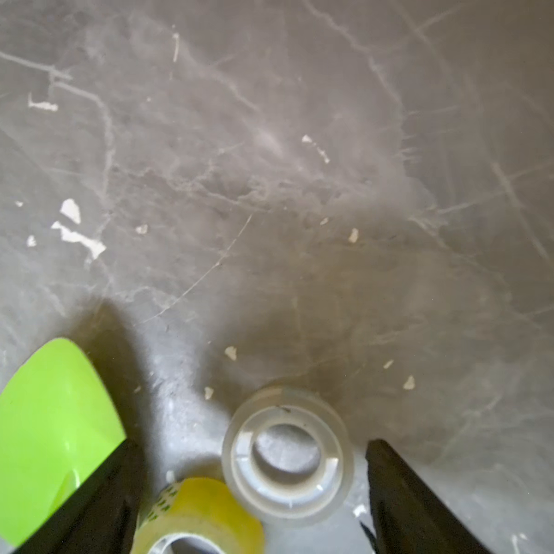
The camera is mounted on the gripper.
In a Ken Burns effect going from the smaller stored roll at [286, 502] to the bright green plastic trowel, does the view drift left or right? left
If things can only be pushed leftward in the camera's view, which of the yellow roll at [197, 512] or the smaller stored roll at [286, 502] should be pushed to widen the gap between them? the yellow roll
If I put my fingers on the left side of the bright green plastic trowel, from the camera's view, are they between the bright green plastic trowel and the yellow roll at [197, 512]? no
